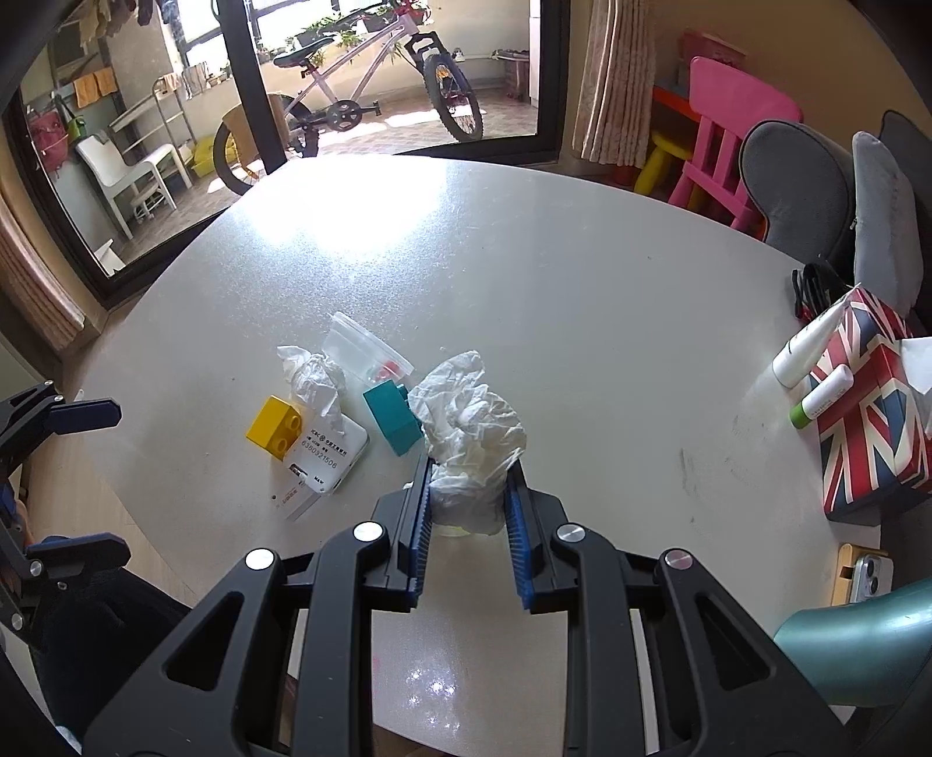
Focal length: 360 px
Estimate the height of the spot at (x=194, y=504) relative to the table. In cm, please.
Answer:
0.0
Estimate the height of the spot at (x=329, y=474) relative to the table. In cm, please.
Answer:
1.8
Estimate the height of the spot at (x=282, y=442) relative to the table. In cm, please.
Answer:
2.3
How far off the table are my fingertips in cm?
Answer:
7.1
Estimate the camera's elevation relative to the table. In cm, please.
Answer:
20.0
